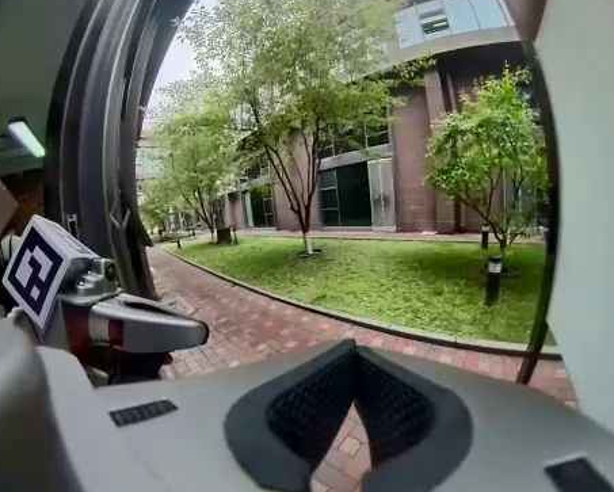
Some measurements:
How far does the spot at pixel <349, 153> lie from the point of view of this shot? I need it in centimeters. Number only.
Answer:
717.6
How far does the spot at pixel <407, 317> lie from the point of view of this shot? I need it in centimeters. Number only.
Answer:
179.1
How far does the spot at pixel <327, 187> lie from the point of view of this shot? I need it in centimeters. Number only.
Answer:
827.5
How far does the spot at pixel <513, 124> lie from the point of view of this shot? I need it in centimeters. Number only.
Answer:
124.3
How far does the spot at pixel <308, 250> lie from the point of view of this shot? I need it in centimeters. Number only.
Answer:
485.7
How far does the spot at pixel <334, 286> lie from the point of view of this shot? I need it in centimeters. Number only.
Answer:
288.7
